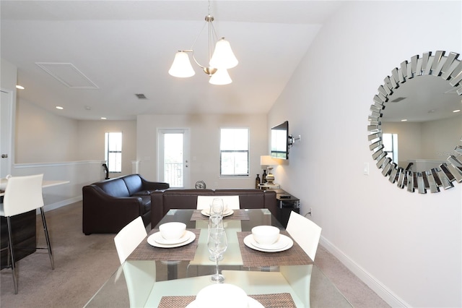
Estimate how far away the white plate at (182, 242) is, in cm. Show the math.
Edge pixels: (146, 240), (195, 238)
True span: about 26.7 cm
Apparent span = sqrt((195 - 146)^2 + (240 - 238)^2) = 49 px
Focal length: about 210 px
Distance = focal length * true span / apparent span = 210 * 26.7 / 49 = 114.4 cm
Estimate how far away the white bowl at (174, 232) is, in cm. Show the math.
Edge pixels: (158, 229), (186, 229)
True span: about 15.1 cm
Apparent span = 186 - 158 = 28 px
Distance = focal length * true span / apparent span = 210 * 15.1 / 28 = 113.2 cm
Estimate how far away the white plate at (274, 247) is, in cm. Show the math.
Edge pixels: (243, 242), (293, 242)
True span: about 26.5 cm
Apparent span = 293 - 243 = 50 px
Distance = focal length * true span / apparent span = 210 * 26.5 / 50 = 111.3 cm
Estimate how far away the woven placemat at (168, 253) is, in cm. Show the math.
Edge pixels: (127, 259), (199, 230)
True span: about 38.9 cm
Apparent span = sqrt((199 - 127)^2 + (259 - 230)^2) = 78 px
Distance = focal length * true span / apparent span = 210 * 38.9 / 78 = 104.7 cm
